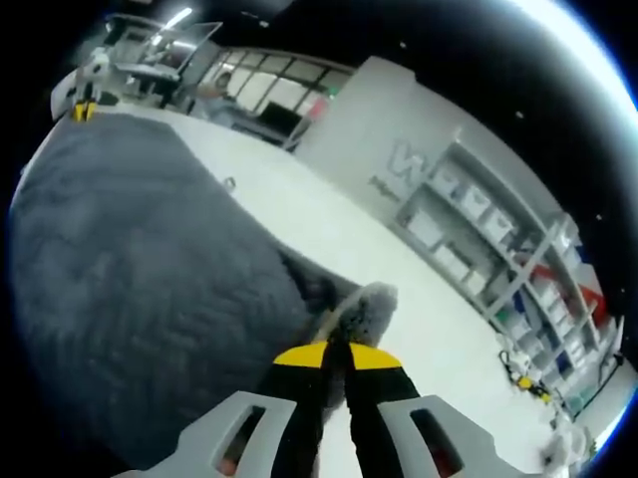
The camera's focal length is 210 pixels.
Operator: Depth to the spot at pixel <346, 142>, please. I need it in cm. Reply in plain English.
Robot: Around 264 centimeters.
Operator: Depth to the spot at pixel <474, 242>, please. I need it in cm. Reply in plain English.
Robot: Around 223 centimeters.
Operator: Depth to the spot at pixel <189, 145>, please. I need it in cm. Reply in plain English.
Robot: Around 34 centimeters.
